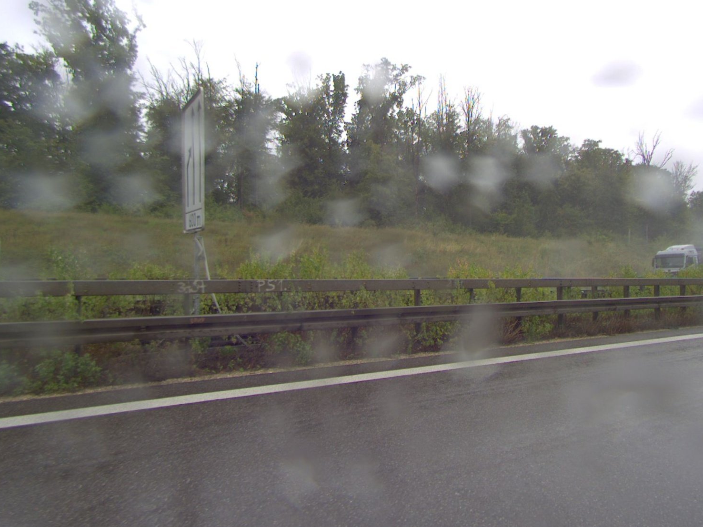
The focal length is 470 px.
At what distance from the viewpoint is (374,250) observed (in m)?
39.5

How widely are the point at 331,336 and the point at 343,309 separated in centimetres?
44

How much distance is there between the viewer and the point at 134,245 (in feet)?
99.3

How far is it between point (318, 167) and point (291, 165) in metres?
4.69

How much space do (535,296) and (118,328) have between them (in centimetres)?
808

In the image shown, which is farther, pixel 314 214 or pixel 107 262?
pixel 314 214

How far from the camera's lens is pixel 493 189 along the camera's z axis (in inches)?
3062

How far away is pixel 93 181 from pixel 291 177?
35960 millimetres

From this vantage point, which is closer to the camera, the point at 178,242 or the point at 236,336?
the point at 236,336

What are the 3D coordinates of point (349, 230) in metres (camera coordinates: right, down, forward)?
(-0.14, -2.88, 42.58)

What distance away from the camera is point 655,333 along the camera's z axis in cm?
976

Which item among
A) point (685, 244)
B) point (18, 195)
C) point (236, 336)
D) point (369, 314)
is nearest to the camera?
point (236, 336)

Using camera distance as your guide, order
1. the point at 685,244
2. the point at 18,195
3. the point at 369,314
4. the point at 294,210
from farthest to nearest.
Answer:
the point at 294,210
the point at 18,195
the point at 685,244
the point at 369,314

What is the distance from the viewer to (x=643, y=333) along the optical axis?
9918 mm

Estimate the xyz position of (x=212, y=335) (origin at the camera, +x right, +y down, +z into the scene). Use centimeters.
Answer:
(-201, 100, 684)

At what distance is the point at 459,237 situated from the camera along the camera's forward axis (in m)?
49.2

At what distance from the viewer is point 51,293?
5477mm

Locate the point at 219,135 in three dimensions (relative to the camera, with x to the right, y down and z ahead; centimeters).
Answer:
(-207, -192, 741)

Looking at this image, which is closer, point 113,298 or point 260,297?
point 113,298

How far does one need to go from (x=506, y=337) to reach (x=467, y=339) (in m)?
1.02

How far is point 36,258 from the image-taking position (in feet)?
53.3

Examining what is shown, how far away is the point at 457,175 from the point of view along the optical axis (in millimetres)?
73832

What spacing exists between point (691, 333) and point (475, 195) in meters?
63.4
